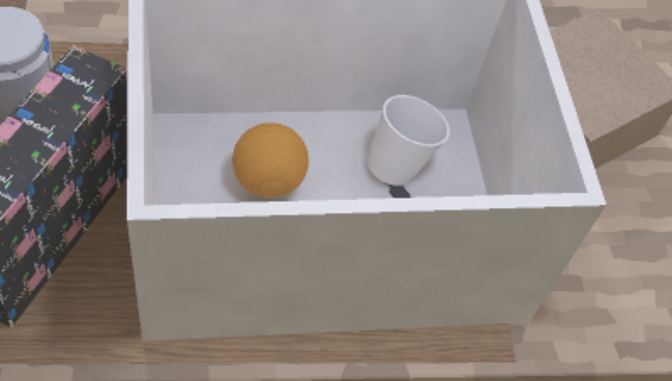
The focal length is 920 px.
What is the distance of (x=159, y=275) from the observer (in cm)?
79.7

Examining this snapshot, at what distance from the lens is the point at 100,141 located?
0.905 metres

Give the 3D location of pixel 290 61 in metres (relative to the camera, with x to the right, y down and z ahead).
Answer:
(-0.051, -0.141, 1.015)

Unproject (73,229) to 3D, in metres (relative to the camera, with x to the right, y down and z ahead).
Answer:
(-0.268, 0.040, 0.931)

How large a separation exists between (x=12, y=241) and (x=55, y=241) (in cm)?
8.5

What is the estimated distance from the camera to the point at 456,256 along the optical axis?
830mm

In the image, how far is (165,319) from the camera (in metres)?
0.866

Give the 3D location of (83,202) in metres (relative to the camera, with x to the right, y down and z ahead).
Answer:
(-0.257, 0.012, 0.927)

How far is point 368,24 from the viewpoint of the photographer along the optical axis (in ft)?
3.222

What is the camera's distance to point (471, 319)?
0.943 meters

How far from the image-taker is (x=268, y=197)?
3.237 feet

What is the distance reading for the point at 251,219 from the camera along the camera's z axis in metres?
0.740

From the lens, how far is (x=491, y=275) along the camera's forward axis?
868 millimetres
